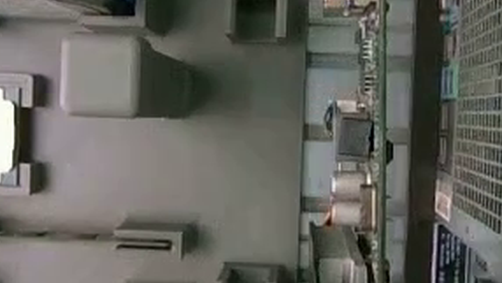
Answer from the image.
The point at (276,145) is 0 mm above the table.
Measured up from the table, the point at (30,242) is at 21 mm.
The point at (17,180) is 17 mm above the table.
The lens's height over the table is 378 mm.
